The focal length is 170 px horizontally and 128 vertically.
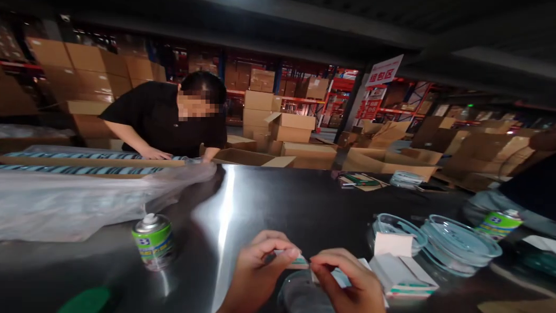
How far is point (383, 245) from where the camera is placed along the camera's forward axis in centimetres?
43.0

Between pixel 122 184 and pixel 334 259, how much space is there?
0.62 meters

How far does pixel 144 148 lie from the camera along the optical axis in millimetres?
809

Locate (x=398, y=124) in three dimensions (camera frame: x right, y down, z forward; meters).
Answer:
(2.767, -0.970, 3.892)

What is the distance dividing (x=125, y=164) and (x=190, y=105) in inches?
16.86

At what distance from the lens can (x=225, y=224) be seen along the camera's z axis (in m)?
2.97

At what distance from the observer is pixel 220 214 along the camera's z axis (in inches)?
121.49

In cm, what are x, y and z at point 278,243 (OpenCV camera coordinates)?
(0.1, 16.3, 22.7)

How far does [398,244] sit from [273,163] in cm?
141.6

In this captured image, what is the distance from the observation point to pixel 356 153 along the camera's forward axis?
5.979ft

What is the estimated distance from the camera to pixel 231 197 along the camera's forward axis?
11.305ft

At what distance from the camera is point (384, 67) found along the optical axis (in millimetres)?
3749

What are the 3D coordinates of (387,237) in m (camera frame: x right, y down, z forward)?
(0.293, 0.287, 0.434)

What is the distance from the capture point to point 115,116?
734 millimetres

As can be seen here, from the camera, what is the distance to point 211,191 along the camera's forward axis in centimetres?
80.3

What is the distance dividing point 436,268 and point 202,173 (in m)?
0.92
